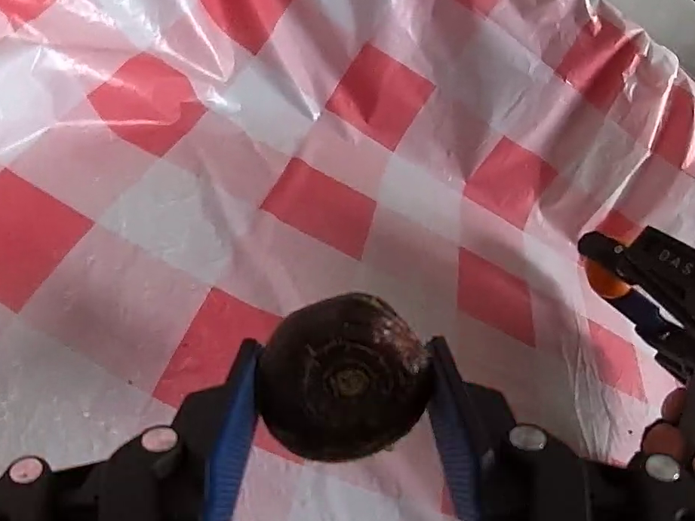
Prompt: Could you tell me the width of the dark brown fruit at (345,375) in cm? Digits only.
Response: 4.1

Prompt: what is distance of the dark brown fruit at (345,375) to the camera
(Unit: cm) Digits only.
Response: 9.8

